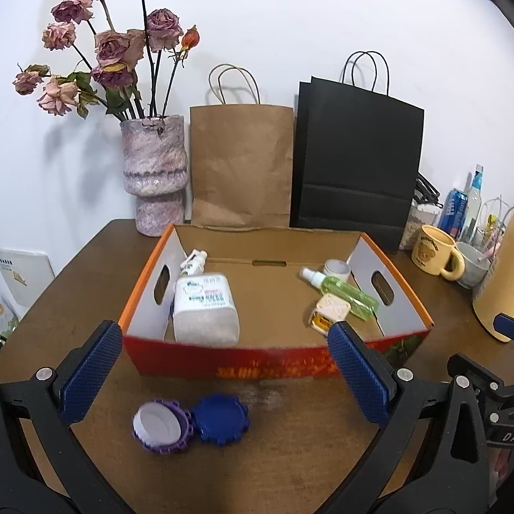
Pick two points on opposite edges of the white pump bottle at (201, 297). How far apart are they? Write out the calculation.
Physical size ≈ 6.1 cm
Edges: (175, 295), (233, 300)
Size in the image = √((233 − 175)² + (300 − 295)²) = 58 px
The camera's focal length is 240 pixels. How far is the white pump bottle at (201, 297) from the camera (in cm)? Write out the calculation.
Depth = focal length × physical size / size in the image = 240 × 6.1 / 58 = 25.2 cm
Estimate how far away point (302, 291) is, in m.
0.345
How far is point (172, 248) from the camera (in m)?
0.356
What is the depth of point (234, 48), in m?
0.368
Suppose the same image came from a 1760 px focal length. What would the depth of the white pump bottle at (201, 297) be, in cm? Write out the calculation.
Depth = focal length × physical size / size in the image = 1760 × 6.1 / 58 = 185.1 cm
